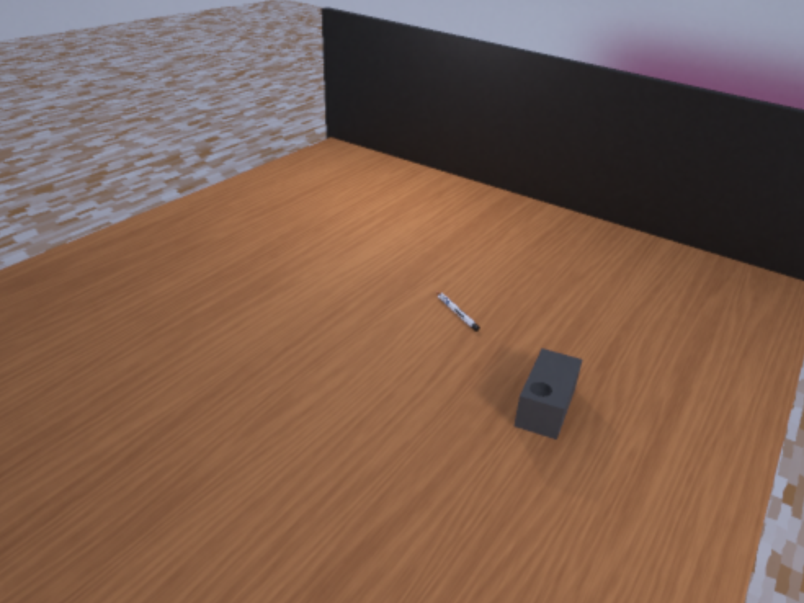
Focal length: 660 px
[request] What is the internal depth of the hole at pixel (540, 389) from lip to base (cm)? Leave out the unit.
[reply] 1
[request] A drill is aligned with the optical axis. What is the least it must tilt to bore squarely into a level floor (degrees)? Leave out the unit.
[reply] 57
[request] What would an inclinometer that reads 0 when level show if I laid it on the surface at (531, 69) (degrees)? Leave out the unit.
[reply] 90
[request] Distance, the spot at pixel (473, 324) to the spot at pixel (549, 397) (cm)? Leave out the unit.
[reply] 21
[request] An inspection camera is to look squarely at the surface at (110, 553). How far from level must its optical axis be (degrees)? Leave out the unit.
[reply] 90
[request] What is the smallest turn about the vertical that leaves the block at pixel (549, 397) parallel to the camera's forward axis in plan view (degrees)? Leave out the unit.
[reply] 23
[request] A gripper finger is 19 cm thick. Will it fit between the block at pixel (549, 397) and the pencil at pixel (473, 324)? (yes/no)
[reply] No
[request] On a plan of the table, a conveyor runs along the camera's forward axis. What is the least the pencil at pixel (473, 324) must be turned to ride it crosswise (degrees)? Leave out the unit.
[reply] 60
